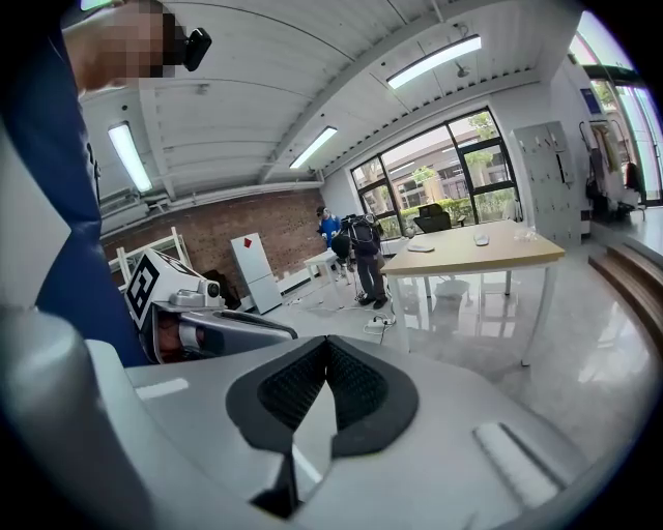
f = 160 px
Query: distance from camera to point column 366, row 268? Give it in m.
Result: 1.87
Query: distance from camera to point column 233, row 242? Give it in m.
Result: 2.41
Query: distance from camera to point column 445, row 221? Give it in m.
Result: 1.69
Query: distance from camera to point column 253, row 269? Give it in m.
Result: 2.61
Query: distance from camera to point column 206, row 224? Give it in m.
Result: 2.60
Query: distance from camera to point column 210, row 201? Give it in m.
Result: 2.42
